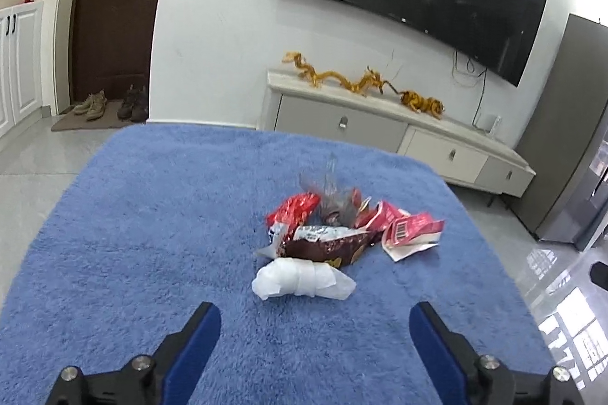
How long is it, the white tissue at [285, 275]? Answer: 0.075 m.
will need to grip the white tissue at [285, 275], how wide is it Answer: 0.028 m.
